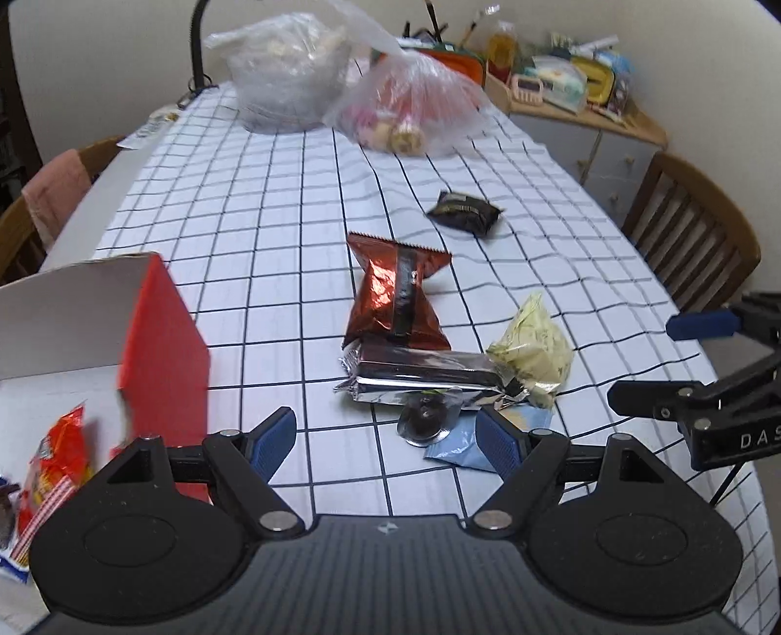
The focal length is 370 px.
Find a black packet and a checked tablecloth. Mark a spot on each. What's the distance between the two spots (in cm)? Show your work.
Black packet: at (464, 213), depth ≈ 36.9 cm
Checked tablecloth: at (274, 205), depth ≈ 39.7 cm
Gap in the image plane ≈ 21.5 cm
Depth gap = 39.7 − 36.9 = 2.8 cm
Total distance = √(gap in the image plane² + depth gap²) = √(21.5² + 2.8²) = 21.7 cm
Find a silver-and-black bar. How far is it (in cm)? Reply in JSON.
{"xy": [425, 379], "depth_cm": 23.7}
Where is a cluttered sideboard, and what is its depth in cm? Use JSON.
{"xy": [576, 93], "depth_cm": 67.0}
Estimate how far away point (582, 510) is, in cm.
5.7
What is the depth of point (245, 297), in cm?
30.9
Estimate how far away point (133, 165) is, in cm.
47.5
